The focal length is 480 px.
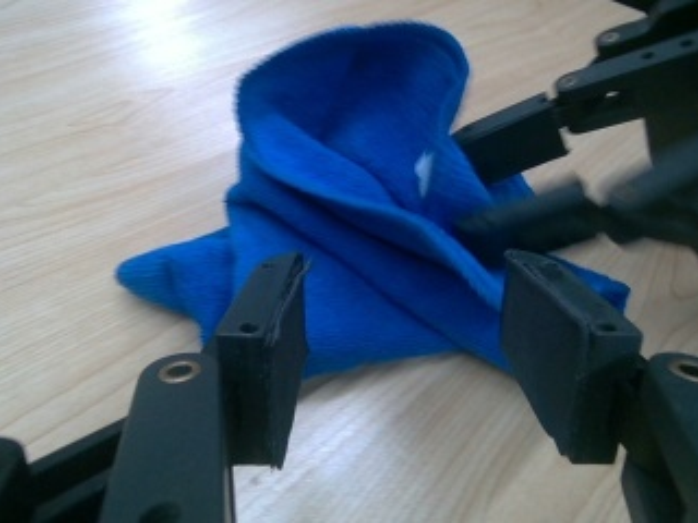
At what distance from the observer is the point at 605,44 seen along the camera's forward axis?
0.163 metres

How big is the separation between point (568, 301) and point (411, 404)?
10.3cm

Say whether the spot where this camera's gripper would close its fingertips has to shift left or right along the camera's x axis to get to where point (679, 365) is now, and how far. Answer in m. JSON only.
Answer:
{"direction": "right", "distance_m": 0.034}

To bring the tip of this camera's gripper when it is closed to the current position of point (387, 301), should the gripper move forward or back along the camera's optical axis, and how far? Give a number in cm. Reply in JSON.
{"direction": "forward", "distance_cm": 6.4}

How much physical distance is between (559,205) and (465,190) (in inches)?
1.24

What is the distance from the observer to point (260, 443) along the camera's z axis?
7.1 centimetres

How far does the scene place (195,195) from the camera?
0.228m

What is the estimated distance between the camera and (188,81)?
29.3 cm

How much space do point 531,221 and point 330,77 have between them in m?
0.092

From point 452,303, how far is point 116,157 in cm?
18.4

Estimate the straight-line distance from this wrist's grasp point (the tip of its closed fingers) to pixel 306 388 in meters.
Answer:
0.072

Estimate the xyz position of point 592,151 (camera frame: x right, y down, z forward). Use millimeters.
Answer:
(142, -64, 273)

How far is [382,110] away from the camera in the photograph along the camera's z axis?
17.6cm

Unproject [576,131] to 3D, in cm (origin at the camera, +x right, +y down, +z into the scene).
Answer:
(8.1, -4.6, 16.6)

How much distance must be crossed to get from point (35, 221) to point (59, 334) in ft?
0.215

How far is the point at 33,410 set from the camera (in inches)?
6.21

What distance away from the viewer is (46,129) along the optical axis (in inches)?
10.00

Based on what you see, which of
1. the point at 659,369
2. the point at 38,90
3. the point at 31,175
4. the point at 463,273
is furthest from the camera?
the point at 38,90

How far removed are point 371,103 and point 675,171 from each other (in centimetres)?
10.3

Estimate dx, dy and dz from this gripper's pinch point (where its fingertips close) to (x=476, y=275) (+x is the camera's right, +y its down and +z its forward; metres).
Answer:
(0.028, -0.003, 0.033)

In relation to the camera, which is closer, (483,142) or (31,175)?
(483,142)

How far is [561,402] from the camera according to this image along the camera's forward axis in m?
0.072

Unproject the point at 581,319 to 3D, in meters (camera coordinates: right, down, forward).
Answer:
(0.035, 0.009, 0.070)

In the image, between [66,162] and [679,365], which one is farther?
[66,162]

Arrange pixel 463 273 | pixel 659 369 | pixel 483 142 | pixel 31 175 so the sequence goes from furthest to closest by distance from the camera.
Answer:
pixel 31 175, pixel 483 142, pixel 463 273, pixel 659 369

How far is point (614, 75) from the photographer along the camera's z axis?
15.2 cm

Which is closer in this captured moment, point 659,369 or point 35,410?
point 659,369
